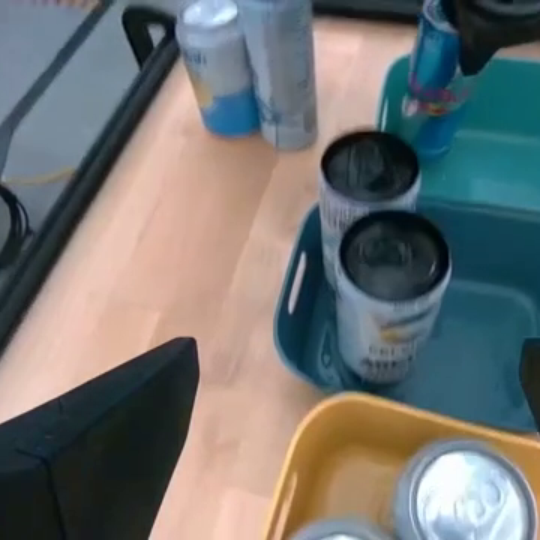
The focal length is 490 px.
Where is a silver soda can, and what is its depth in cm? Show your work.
Location: (462, 495)
Opposite edges: (396, 489), (530, 489)
Size in the image = 530 − 396 = 134 px
Real size ≈ 5.8 cm
Depth = focal length × real size / size in the image = 490 × 5.8 / 134 = 21.2 cm
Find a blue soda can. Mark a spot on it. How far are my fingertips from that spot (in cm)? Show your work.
Where the fingertips would meet: pixel (370, 359), depth ≈ 11.0 cm
Blue soda can: pixel (438, 84), depth ≈ 36.3 cm
Forward = object depth − fingertip depth = 36.3 − 11.0 = 25.3 cm
Right of the fingertips ≈ 7.5 cm
Down from the fingertips ≈ -16.2 cm
Straight-line distance = √(forward² + right² + down²) = √(25.3² + 7.5² + (-16.2)²) = 31.0 cm
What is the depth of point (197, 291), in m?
0.407
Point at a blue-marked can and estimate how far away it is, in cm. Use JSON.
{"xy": [209, 35], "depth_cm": 39.8}
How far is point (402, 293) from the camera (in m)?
0.225
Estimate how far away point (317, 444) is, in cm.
29.5
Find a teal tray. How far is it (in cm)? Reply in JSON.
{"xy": [539, 159], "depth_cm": 46.4}
